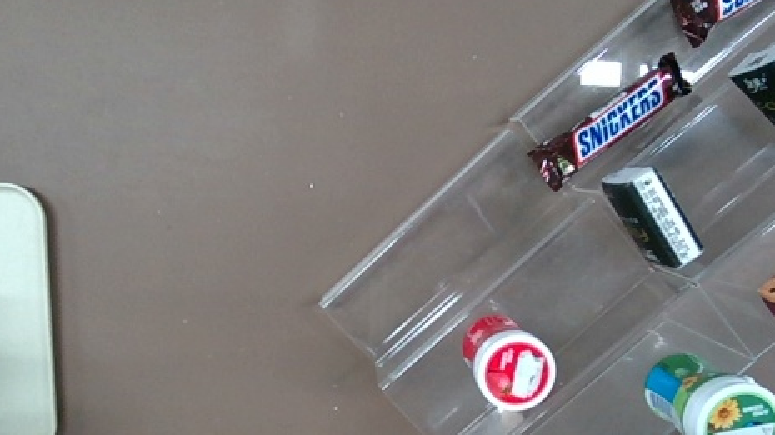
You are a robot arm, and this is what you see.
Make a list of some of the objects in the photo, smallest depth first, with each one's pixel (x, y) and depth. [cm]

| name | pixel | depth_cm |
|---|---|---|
| red and white jar | [512, 367] | 41.0 |
| chocolate bar | [559, 157] | 51.6 |

